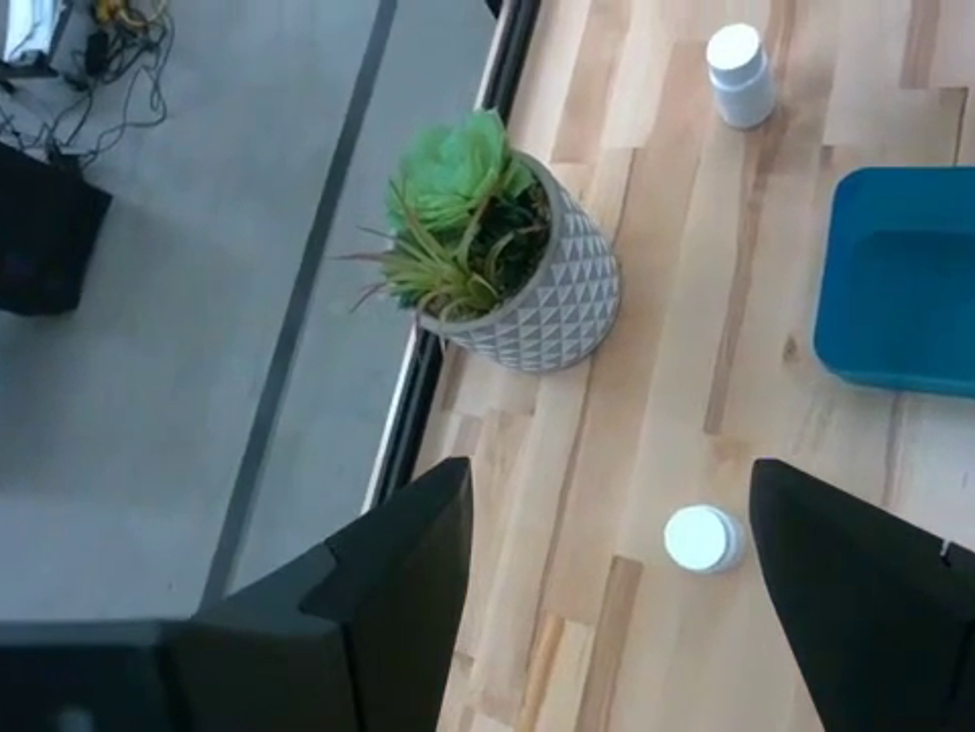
If you want to line up with the bottle cap @ (736, 51), is it a left or a right move? Answer: Right
If we only count the gripper's forward direction, how far is the bottle cap @ (736, 51) from the fingertips? Roughly is fine. Answer: 40 cm
